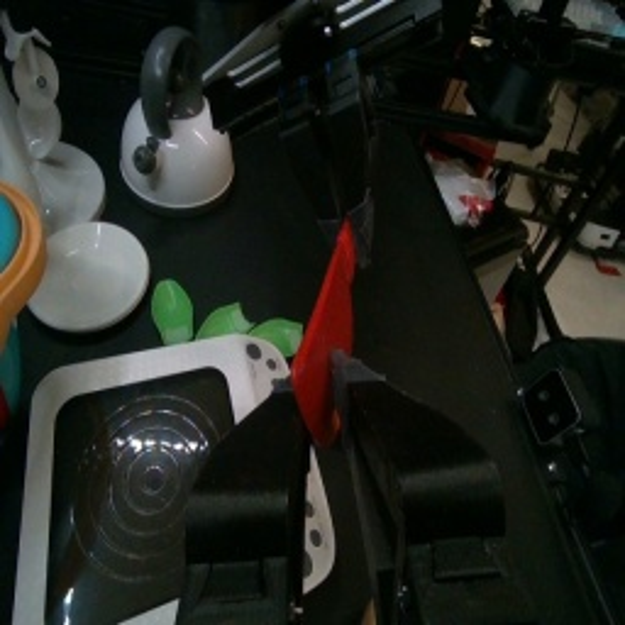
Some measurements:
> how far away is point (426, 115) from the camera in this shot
Approximately 23.5 inches
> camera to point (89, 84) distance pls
Approximately 18.6 inches
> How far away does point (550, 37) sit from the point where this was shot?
Approximately 23.0 inches
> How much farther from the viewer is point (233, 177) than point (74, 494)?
Approximately 8.1 inches
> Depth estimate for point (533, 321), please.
Approximately 53.7 inches
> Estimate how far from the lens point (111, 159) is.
Approximately 16.4 inches
